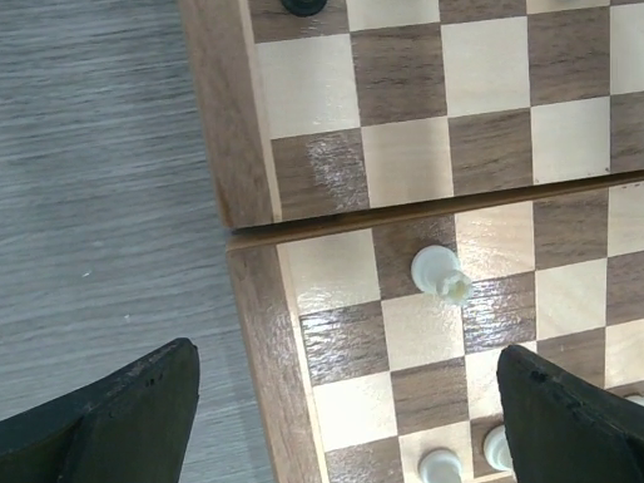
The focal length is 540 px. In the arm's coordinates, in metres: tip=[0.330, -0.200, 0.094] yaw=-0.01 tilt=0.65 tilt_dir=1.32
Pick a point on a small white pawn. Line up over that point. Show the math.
Small white pawn: at (439, 277)
Where the gripper would land: (324, 300)
Offset right in the picture: about 0.038 m
Offset up in the picture: about 0.010 m
Picture right, in the arm's axes = (cos(yaw), sin(yaw)) = (cos(-0.01), sin(-0.01)) = (1.000, -0.010)
Picture up, in the arm's axes = (-sin(yaw), cos(yaw)) = (0.010, 1.000)
Move = offset right * picture right + offset up * picture up = 0.038 * (1.000, -0.010) + 0.010 * (0.010, 1.000) = (0.038, 0.010) m
Goal = tip + move = (0.330, -0.200) + (0.038, 0.010) = (0.368, -0.190) m
Distance to move = sqrt(0.038^2 + 0.010^2) = 0.039 m
Lined up already (within 0.02 m)? 0.039 >= 0.02, so no
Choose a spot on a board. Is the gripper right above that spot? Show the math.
Board: at (623, 274)
Where the gripper would land: (324, 300)
Offset right in the picture: about 0.120 m
Offset up in the picture: about 0.005 m
Picture right, in the arm's axes = (cos(yaw), sin(yaw)) = (cos(-0.01), sin(-0.01)) = (1.000, -0.010)
Picture up, in the arm's axes = (-sin(yaw), cos(yaw)) = (0.010, 1.000)
Move = offset right * picture right + offset up * picture up = 0.120 * (1.000, -0.010) + 0.005 * (0.010, 1.000) = (0.120, 0.004) m
Goal = tip + move = (0.330, -0.200) + (0.120, 0.004) = (0.450, -0.196) m
Distance to move = sqrt(0.120^2 + 0.004^2) = 0.120 m
Lined up (within 0.02 m)? 0.120 >= 0.02, so no
